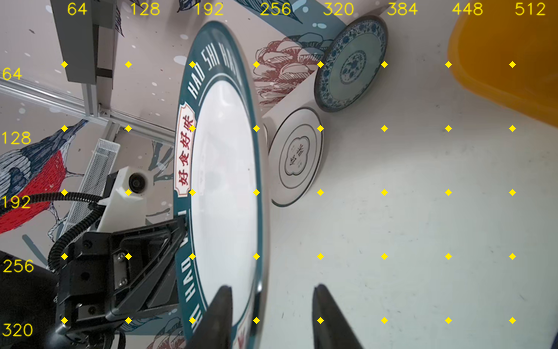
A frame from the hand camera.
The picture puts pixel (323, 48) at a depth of 475 millimeters.
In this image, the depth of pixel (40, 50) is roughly 548 millimeters.
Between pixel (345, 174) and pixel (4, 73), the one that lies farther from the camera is pixel (4, 73).
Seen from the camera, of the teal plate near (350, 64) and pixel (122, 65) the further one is pixel (122, 65).
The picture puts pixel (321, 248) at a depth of 374 millimeters.
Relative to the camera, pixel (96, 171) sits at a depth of 674 millimeters.
